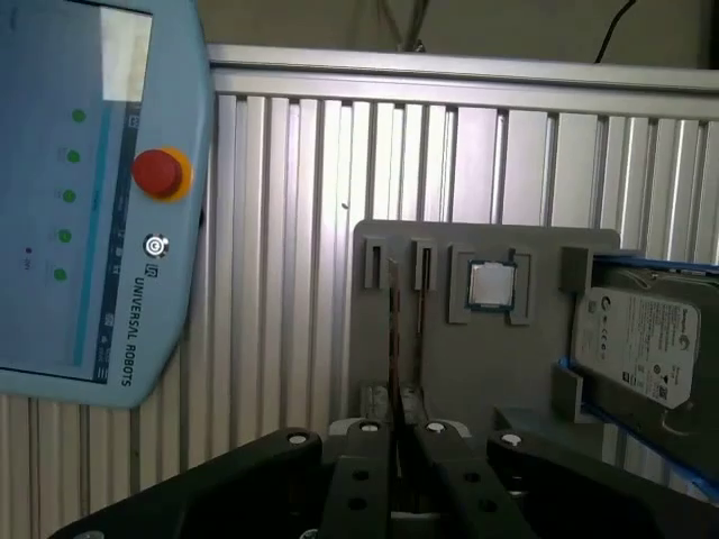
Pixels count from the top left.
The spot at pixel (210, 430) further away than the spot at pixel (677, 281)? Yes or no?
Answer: Yes.
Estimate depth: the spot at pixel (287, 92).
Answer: 0.332 meters.
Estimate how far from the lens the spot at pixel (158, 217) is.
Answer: 0.305 meters.
